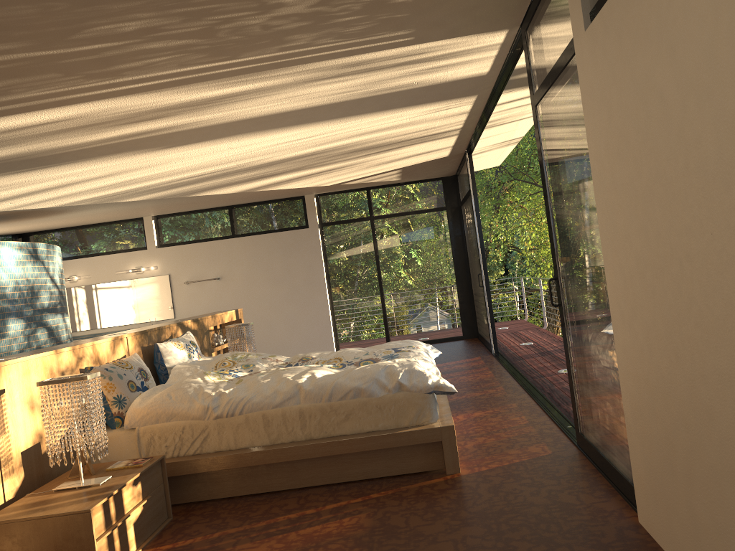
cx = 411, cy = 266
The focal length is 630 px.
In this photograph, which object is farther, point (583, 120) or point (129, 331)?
point (129, 331)

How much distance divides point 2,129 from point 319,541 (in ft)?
7.93

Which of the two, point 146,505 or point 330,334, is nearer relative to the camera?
point 146,505

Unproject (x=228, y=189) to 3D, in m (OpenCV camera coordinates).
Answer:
(-1.69, -0.70, 5.86)

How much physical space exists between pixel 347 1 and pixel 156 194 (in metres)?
3.11

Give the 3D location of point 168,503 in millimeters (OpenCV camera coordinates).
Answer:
(-1299, 1264, 3379)

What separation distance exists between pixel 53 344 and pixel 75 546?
2653 millimetres

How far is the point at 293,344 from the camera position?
9.52m

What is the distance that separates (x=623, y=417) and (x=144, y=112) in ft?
9.14

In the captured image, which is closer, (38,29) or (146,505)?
(38,29)

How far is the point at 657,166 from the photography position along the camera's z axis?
76.1 inches

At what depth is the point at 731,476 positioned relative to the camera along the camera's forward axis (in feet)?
5.65

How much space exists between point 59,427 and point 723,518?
2781mm

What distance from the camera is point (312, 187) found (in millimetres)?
7213

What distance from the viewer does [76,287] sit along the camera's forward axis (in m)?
9.52

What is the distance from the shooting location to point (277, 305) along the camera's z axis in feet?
31.3

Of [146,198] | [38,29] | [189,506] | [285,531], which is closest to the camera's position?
[38,29]

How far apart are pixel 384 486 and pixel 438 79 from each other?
2635mm

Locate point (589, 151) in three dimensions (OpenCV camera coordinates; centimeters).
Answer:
(73, -47, 261)

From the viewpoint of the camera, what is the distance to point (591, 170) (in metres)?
2.61

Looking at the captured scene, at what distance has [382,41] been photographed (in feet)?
10.8

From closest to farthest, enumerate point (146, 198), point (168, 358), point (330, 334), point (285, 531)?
point (285, 531) < point (168, 358) < point (146, 198) < point (330, 334)

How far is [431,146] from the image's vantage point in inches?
264
